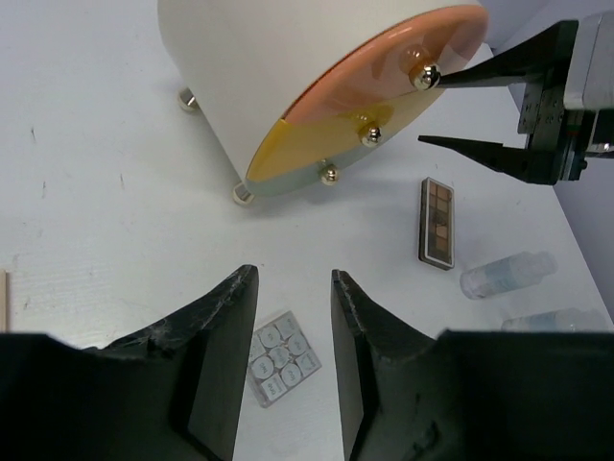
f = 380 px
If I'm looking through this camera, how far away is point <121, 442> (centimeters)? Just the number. 5
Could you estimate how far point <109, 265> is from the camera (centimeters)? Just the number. 33
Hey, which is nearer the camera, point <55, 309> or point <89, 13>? point <55, 309>
